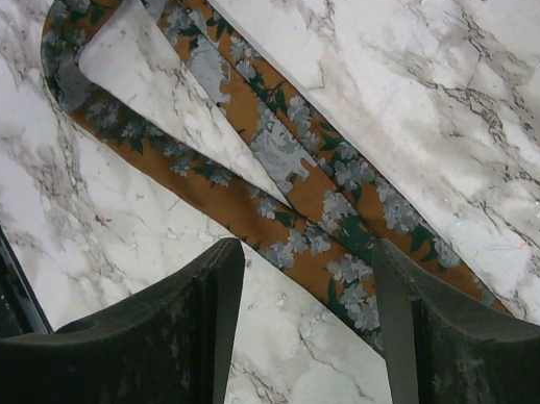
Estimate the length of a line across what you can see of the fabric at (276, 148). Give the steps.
Physical size ≈ 9.0 cm
Edge pixels: (207, 215), (316, 111)
Size in pixels = √((316 − 207)² + (215 − 111)²) = 151 px
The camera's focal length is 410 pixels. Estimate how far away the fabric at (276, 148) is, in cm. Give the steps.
Distance = focal length × physical size / size in pixels = 410 × 9.0 / 151 = 24.4 cm
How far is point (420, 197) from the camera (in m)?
0.225
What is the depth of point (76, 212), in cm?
28.9
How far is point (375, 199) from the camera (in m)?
0.227
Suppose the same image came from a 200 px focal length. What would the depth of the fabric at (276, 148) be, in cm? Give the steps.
Distance = focal length × physical size / size in pixels = 200 × 9.0 / 151 = 11.9 cm
